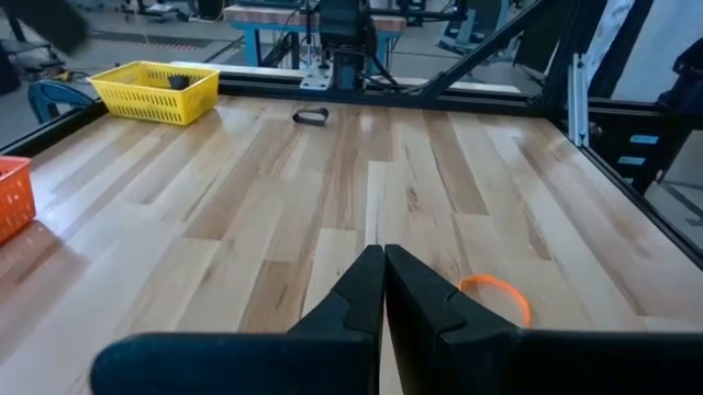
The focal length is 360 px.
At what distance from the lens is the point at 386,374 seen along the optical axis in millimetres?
232

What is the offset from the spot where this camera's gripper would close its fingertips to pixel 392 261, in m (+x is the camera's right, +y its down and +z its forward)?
(0.000, -0.003, -0.019)

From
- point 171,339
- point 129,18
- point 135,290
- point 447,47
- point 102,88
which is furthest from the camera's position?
point 129,18

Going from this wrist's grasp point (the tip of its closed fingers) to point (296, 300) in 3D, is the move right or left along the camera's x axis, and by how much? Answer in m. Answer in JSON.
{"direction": "left", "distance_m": 0.055}

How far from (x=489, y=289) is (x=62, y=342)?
0.316 m

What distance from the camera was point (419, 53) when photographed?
335.3 cm

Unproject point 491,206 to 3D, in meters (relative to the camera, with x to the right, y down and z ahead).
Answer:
(0.154, 0.007, 0.396)

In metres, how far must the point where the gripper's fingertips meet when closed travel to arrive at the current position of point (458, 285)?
0.210

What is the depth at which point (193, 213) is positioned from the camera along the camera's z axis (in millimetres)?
356

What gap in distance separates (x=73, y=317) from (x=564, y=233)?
43.6 centimetres

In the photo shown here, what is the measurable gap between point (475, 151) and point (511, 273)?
0.778 feet

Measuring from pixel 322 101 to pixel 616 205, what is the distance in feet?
1.514

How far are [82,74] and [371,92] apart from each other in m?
3.697

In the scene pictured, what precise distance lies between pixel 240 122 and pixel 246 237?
10.60 inches

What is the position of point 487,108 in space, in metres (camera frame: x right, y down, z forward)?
(0.235, -0.163, 0.626)

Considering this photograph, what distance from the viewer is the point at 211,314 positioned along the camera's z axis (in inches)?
10.32

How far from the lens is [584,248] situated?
13.63 inches

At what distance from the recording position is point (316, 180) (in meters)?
0.420

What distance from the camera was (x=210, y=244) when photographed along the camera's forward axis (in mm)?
322

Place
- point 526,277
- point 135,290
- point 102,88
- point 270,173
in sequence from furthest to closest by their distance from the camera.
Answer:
point 102,88 > point 270,173 > point 526,277 > point 135,290

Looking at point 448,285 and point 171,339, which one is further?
point 448,285

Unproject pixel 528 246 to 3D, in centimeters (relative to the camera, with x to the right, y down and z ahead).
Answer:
(17.0, 4.5, 34.5)

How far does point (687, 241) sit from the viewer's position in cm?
36.0

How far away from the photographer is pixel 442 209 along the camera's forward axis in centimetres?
38.7

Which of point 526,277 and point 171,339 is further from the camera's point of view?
point 526,277

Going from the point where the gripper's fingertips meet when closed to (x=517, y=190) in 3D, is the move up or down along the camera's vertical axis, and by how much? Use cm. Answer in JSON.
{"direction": "up", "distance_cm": 3.1}

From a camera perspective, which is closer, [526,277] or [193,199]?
[526,277]
